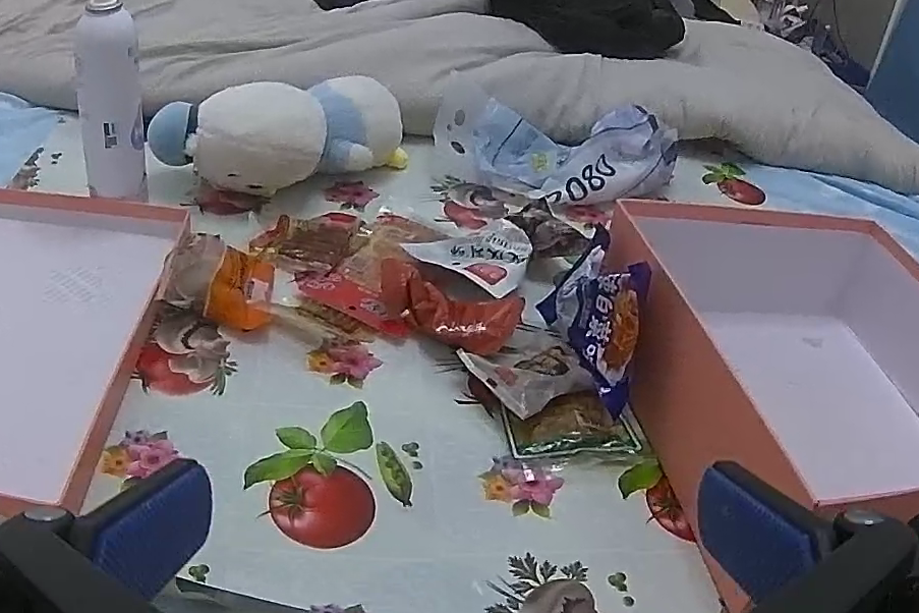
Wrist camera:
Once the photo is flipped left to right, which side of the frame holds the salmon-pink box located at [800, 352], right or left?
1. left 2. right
1
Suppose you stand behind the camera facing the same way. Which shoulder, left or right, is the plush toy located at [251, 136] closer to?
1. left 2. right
1
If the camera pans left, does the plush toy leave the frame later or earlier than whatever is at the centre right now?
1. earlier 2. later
2
